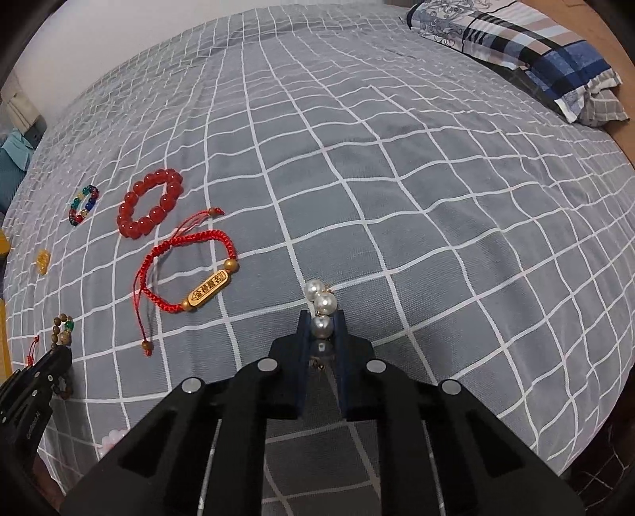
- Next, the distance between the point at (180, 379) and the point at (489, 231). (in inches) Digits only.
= 8.7
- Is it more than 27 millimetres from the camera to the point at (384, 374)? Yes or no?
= Yes.
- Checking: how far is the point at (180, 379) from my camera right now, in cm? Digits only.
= 11.0
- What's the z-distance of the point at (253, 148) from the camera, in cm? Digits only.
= 19.1
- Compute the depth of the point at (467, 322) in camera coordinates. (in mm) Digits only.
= 121
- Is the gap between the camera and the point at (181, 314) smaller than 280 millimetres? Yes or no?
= Yes.
